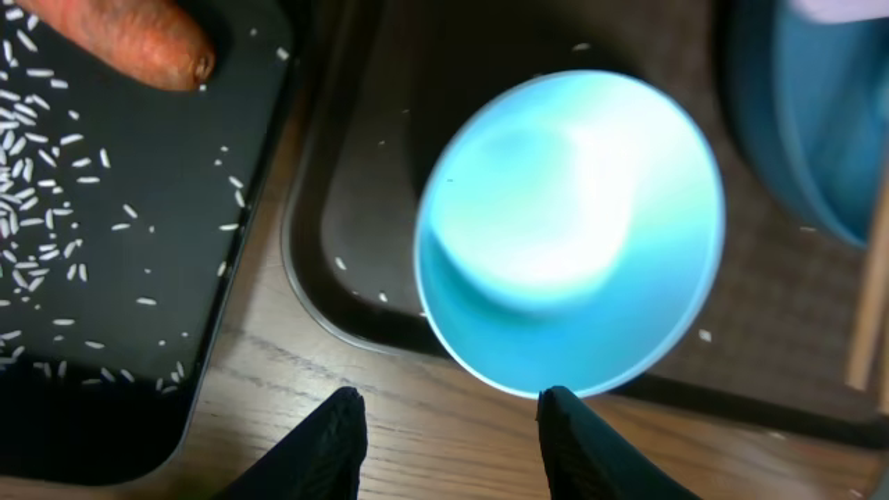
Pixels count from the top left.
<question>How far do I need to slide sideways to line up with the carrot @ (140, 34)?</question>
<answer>92 millimeters to the left</answer>
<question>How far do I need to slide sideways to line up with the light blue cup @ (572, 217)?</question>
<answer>58 millimeters to the right</answer>
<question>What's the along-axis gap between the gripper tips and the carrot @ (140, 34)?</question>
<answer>79 millimeters</answer>
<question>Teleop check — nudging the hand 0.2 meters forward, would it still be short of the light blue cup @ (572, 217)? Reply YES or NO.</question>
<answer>NO</answer>
